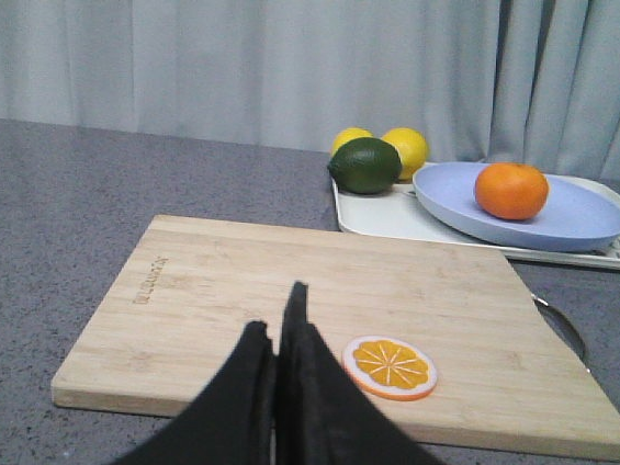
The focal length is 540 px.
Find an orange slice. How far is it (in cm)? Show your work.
Location: (389, 367)
Opposite edges: (343, 349), (433, 385)
Size in the image = √((433 - 343)² + (385 - 349)²) = 97 px
True size ≈ 5.7 cm
Distance = focal length · true size / size in the image = 540 · 5.7 / 97 = 31.7 cm
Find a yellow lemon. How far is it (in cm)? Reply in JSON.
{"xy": [410, 145], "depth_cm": 68.0}
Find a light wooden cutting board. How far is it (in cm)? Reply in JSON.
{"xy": [516, 392], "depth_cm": 32.9}
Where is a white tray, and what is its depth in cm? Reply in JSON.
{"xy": [393, 214], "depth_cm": 60.6}
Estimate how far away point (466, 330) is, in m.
0.383
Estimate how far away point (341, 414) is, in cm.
8.1
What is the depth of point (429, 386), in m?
0.318
